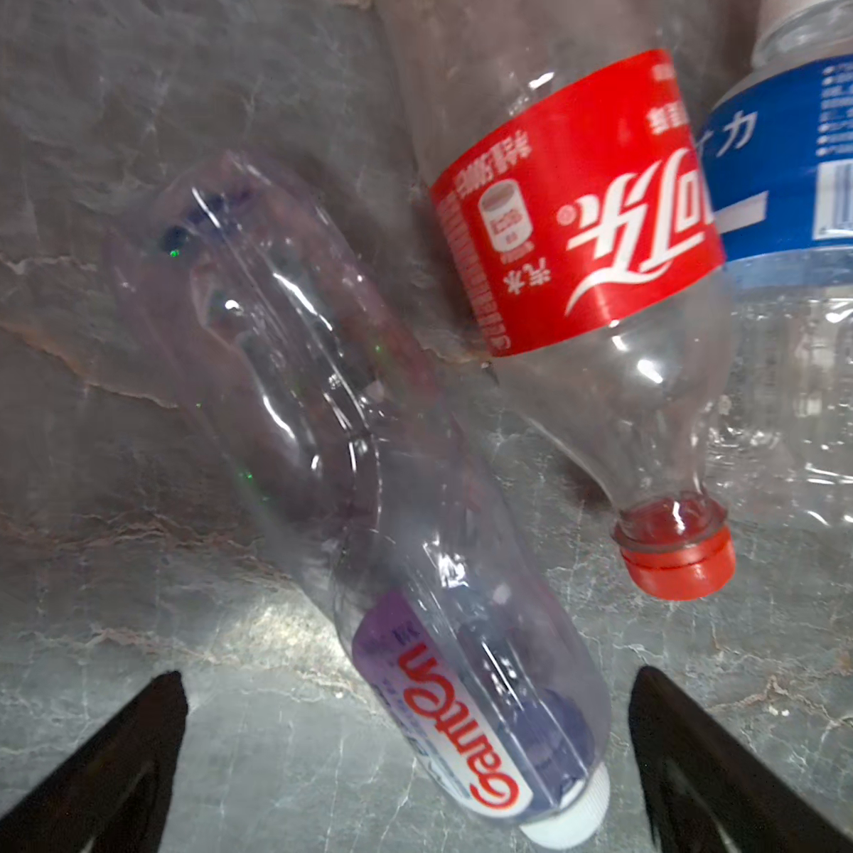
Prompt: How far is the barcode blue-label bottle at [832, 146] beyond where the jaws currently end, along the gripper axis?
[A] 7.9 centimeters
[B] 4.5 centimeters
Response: A

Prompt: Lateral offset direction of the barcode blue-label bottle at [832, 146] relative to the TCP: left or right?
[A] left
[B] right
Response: B

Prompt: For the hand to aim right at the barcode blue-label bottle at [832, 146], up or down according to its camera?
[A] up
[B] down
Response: A

